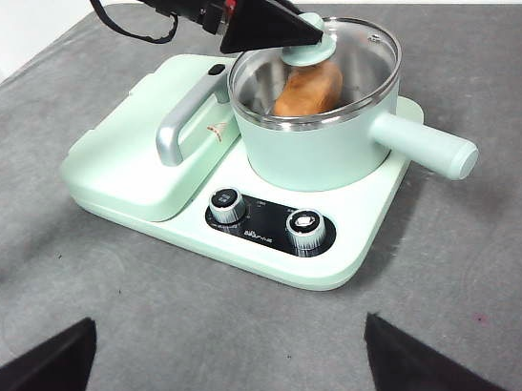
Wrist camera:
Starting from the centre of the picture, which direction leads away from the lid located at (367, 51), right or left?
left

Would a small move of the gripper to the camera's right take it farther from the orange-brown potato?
no

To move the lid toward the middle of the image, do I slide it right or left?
left

